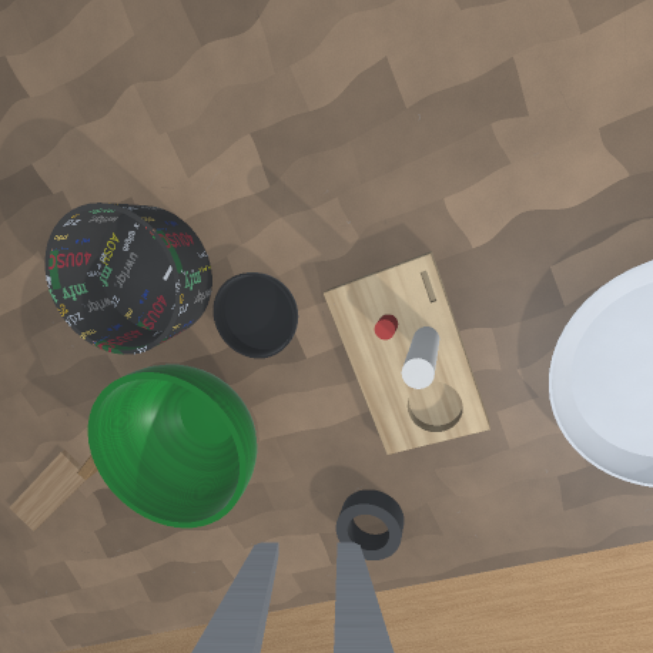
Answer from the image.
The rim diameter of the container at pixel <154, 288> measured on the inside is 91 millimetres.
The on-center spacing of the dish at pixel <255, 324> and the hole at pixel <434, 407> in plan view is 138 millimetres.
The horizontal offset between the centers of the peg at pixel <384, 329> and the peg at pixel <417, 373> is 27 millimetres.
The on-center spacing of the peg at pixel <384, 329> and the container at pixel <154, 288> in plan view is 179 millimetres.
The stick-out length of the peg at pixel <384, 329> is 16 millimetres.
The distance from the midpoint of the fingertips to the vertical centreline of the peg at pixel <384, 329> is 18 millimetres.
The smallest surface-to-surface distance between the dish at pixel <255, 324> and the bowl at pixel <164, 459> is 22 millimetres.
